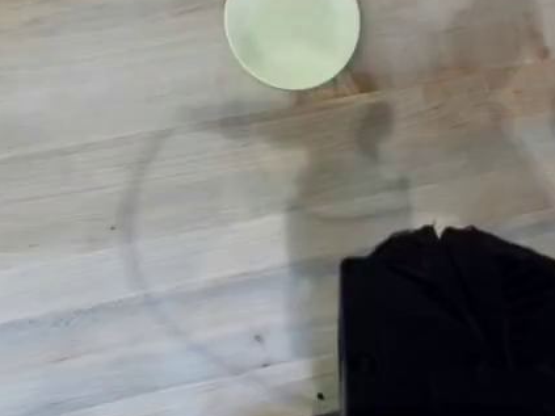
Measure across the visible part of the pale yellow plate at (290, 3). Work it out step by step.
Actual size: about 11.4 cm
Opposite edges: (225, 26), (358, 26)
Size in pixels = 358 - 225 = 133 px
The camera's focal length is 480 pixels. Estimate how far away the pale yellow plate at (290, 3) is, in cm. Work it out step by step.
Depth = focal length * actual size / size in pixels = 480 * 11.4 / 133 = 41.1 cm
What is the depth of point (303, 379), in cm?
45.0
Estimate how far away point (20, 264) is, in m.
0.411
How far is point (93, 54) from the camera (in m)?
0.400
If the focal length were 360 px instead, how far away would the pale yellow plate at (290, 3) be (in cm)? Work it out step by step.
Depth = focal length * actual size / size in pixels = 360 * 11.4 / 133 = 30.9 cm
